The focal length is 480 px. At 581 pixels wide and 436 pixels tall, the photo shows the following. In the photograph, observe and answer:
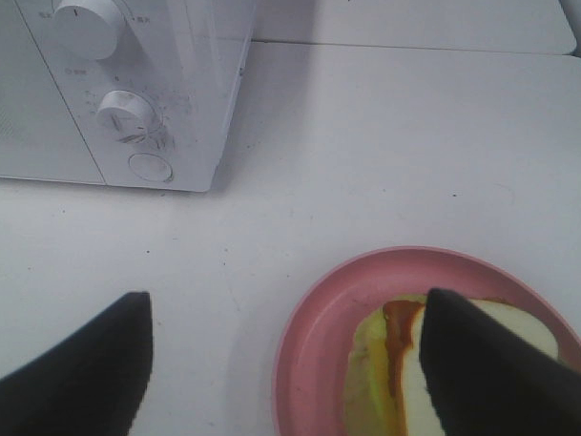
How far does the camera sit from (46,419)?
7.0cm

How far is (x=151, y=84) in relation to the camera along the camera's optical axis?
1.037 ft

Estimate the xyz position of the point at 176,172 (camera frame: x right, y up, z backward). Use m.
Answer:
(-0.094, 0.038, -0.392)

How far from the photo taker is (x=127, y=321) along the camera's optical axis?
10.1 centimetres

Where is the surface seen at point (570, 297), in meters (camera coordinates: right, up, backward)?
(0.216, -0.061, -0.377)

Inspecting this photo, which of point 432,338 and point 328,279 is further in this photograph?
point 328,279

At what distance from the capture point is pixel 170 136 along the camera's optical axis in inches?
14.04

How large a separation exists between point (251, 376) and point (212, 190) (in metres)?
0.17

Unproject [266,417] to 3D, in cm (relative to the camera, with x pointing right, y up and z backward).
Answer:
(-1.6, -13.3, -32.5)

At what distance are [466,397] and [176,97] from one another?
0.915 feet

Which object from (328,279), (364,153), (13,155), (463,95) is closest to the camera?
(328,279)

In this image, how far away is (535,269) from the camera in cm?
39.0

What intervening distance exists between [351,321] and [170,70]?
0.22 m

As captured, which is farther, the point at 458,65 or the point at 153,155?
the point at 458,65

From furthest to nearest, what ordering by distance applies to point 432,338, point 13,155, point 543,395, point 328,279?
point 13,155 → point 328,279 → point 432,338 → point 543,395

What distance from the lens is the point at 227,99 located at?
44.4 centimetres

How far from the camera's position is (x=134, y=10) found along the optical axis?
27.2 cm

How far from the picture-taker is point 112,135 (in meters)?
0.34

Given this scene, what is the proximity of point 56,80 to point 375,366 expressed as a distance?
28.5 centimetres

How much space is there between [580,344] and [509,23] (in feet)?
1.39

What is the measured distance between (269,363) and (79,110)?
22.7 centimetres

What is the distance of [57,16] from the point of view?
0.26 meters

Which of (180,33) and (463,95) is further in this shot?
(463,95)
